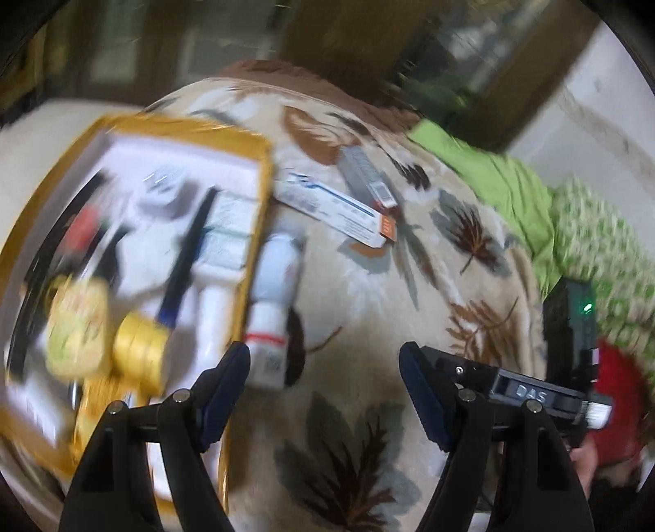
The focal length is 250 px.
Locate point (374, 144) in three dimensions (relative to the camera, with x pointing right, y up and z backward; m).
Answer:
(0.082, 0.218, -0.374)

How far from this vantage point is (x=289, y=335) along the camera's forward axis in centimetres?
18.8

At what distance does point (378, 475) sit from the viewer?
0.157m

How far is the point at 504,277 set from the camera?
294 mm

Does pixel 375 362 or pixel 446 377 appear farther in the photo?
pixel 375 362

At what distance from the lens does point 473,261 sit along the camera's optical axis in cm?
31.3

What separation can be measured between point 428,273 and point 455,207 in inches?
5.46

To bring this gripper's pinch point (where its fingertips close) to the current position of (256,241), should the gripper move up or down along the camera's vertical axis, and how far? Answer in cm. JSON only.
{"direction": "up", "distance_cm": 5.9}

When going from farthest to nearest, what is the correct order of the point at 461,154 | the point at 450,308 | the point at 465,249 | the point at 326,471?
the point at 461,154 > the point at 465,249 > the point at 450,308 > the point at 326,471

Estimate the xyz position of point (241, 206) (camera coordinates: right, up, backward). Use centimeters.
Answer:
(-6.5, 5.4, -18.4)

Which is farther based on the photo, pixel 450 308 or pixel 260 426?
pixel 450 308

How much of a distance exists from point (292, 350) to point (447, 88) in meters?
1.023

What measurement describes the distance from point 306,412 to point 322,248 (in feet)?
0.480

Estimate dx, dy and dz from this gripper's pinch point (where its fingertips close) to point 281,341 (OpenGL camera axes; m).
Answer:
(-0.028, -0.007, -0.026)

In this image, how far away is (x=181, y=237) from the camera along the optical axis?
16.5cm

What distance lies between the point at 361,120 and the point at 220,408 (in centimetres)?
49.4

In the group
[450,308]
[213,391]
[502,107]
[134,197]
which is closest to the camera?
[213,391]

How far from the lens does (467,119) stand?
2.420ft

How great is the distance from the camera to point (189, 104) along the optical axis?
0.278 meters

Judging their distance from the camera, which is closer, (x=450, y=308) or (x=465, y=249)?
(x=450, y=308)

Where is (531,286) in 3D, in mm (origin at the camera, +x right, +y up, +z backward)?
(301, -16, -277)

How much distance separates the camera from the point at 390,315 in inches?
9.32

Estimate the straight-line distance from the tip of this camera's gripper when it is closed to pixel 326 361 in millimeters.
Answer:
70

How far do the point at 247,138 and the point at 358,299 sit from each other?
7.75 inches

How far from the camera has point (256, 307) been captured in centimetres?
16.1

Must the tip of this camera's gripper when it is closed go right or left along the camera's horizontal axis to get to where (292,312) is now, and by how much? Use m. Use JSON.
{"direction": "left", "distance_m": 0.026}

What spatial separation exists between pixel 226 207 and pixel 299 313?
0.102 metres
